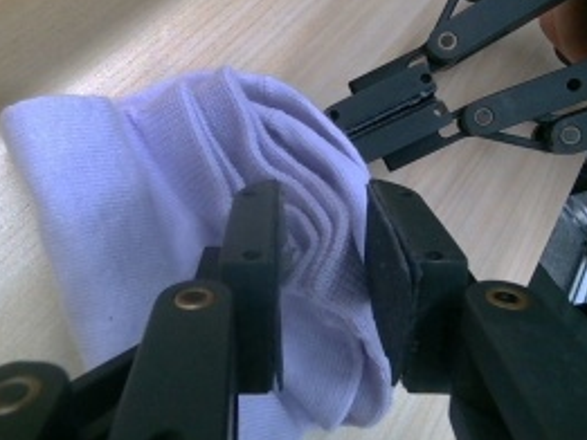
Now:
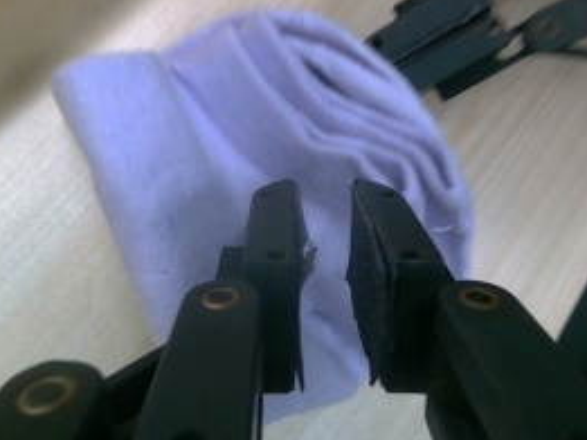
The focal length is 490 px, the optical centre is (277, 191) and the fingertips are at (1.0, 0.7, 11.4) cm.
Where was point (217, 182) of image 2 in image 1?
[163, 230]
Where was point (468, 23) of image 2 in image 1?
[418, 104]
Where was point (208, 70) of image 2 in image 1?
[161, 121]
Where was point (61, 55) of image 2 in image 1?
[14, 96]
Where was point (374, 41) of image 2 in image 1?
[331, 112]
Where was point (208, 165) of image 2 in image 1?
[156, 211]
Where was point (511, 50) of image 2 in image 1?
[449, 131]
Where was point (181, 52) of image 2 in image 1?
[136, 101]
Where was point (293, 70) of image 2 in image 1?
[250, 129]
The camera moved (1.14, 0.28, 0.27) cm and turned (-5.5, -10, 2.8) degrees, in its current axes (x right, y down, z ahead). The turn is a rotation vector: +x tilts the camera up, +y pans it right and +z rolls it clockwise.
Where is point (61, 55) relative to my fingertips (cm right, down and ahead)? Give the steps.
In image 1: (14, 96)
Lens distortion: small
With the camera's turn undone = (14, 96) rotated by (5.5, 10, -2.8) degrees = (106, 65)
Shift in x = 106 - 61 = 45 px
Pixels from centre = 106 - 277 = -171 px
Depth = (focal length * move right - pixels from centre * move ahead) / shift = (490 * 1.14 - (-171) * 0.27) / 45 = (558.6 - (-46.17)) / 45 = 604.77 / 45 = 13.4 cm
Right of the camera = (x - centre x) * depth / focal length = (61 - 277) * 13.4 / 490 = -5.9 cm
Down from the camera = (y - centre y) * depth / focal length = (55 - 191) * 13.4 / 490 = -3.7 cm
Offset = (right, down, depth) - fingertips = (-5.9, -3.7, 13.4) - (1.0, 0.7, 11.4) = (-6.9, -4.4, 2.0) cm
If I closed now, would that point be between the fingertips? no
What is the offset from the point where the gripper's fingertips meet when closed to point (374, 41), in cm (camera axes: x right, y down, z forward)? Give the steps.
In image 1: (331, 112)
Lens distortion: small
With the camera's turn undone = (331, 112) rotated by (5.5, 10, -2.8) degrees = (417, 54)
Shift in x = 417 - 374 = 43 px
Pixels from centre = 417 - 277 = 140 px
Depth = (focal length * move right - pixels from centre * move ahead) / shift = (490 * 1.14 - 140 * 0.27) / 43 = (558.6 - 37.8) / 43 = 520.8 / 43 = 12.1 cm
Right of the camera = (x - centre x) * depth / focal length = (374 - 277) * 12.1 / 490 = 2.4 cm
Down from the camera = (y - centre y) * depth / focal length = (41 - 191) * 12.1 / 490 = -3.7 cm
Offset = (right, down, depth) - fingertips = (2.4, -3.7, 12.1) - (1.0, 0.7, 11.4) = (1.4, -4.4, 0.7) cm
If I closed now, would that point be between the fingertips? no
